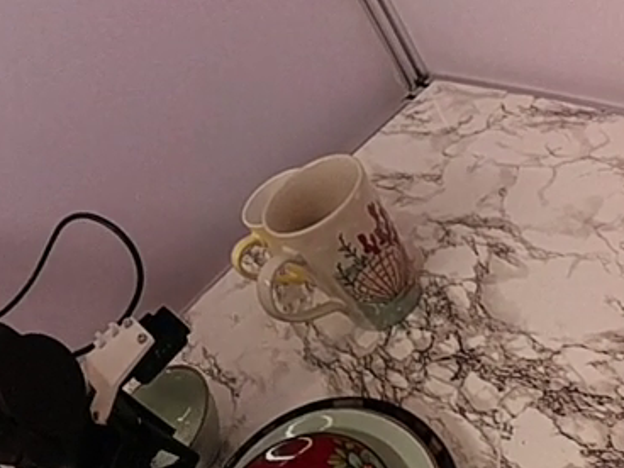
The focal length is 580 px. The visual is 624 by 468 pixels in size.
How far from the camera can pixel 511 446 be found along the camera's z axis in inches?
14.57

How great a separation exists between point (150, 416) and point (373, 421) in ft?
0.620

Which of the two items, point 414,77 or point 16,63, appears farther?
point 414,77

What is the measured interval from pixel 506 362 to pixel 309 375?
183 mm

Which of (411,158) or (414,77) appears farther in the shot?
(414,77)

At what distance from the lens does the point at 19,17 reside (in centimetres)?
57.0

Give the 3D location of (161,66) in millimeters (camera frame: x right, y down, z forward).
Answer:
(-183, -202, 676)

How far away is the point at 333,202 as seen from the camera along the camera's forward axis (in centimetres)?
51.1

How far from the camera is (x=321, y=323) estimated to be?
0.565 metres

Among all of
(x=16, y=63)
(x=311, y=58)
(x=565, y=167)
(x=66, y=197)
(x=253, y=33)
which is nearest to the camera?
(x=565, y=167)

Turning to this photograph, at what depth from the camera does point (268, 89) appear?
2.493ft

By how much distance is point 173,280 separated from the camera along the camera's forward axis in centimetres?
76.1

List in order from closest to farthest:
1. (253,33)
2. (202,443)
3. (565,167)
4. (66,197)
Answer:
(202,443)
(565,167)
(66,197)
(253,33)

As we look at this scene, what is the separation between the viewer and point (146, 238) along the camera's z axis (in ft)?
2.382

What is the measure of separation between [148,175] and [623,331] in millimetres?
559

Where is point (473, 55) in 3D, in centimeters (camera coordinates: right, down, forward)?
(21.2, -23.8, 73.1)

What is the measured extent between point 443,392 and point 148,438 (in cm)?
22.4

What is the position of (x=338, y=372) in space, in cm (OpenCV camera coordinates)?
(2.3, 12.2, 50.7)

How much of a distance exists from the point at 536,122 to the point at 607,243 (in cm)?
20.8

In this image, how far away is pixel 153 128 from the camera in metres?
0.693

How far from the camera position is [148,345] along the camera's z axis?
0.386 m

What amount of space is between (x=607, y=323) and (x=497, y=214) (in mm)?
174

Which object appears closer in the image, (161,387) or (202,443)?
(202,443)
